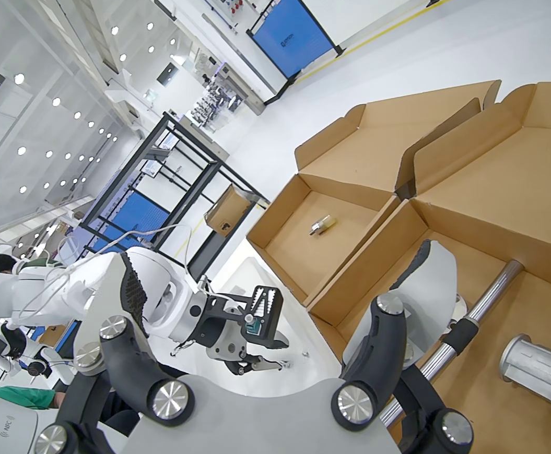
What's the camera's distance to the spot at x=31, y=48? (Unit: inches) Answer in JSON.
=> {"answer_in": 113.4}
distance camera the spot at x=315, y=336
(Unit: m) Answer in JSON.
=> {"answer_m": 0.398}
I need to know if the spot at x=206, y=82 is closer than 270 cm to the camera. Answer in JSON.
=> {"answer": false}
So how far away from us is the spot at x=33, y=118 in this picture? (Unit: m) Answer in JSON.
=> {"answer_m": 3.533}
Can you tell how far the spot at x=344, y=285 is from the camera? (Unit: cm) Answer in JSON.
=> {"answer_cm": 35.9}
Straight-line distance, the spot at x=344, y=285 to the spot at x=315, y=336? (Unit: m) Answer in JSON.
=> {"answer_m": 0.104}
